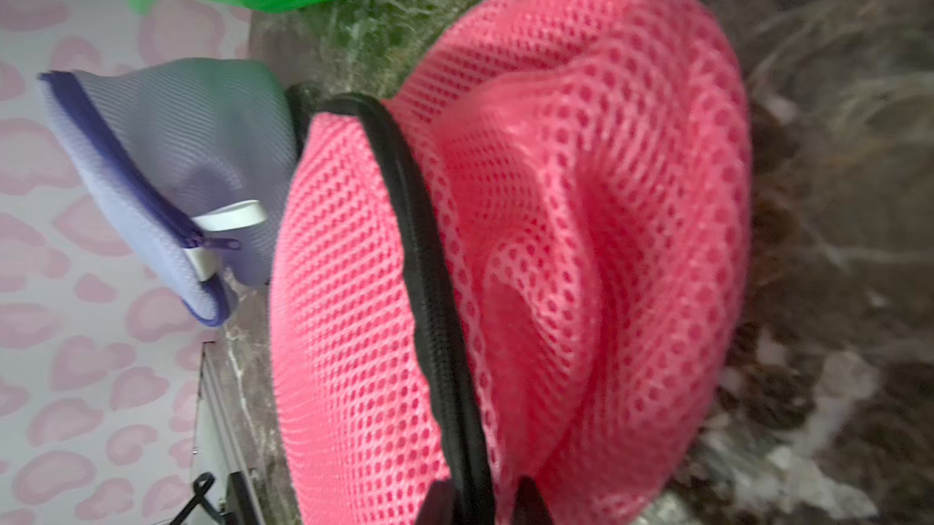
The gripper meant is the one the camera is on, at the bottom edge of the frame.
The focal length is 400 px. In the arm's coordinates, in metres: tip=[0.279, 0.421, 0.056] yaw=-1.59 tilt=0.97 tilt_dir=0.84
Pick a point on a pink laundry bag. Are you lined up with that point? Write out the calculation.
Pink laundry bag: pixel (512, 254)
Spot straight below the gripper: (575, 465)
Offset right in the image ≈ 0.019 m (measured in the arm's xy plane; from this camera angle, the point appears left of the landing spot)
Offset up in the image ≈ 0.053 m
Image right, in the arm's axes = (cos(yaw), sin(yaw)) = (cos(-1.59), sin(-1.59)) = (-0.019, -1.000)
Image up, in the arm's axes = (-sin(yaw), cos(yaw)) = (1.000, -0.019)
Move = offset right * image right + offset up * image up = 0.019 * (-0.019, -1.000) + 0.053 * (1.000, -0.019) = (0.053, -0.020) m
Goal = tip + move = (0.279, 0.421) + (0.053, -0.020) = (0.332, 0.401) m
Length of the move = sqrt(0.053^2 + (-0.020)^2) = 0.057 m
Lined up (within 0.02 m)? 0.057 >= 0.02, so no
